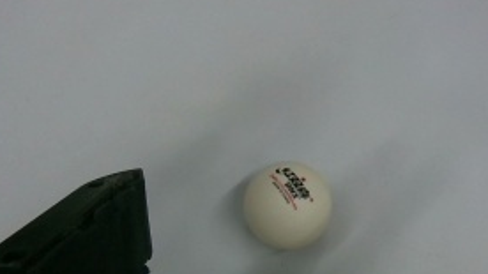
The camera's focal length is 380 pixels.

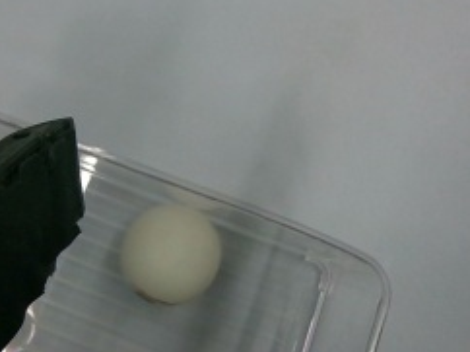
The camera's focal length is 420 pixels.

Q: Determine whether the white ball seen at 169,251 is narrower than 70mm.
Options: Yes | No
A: Yes
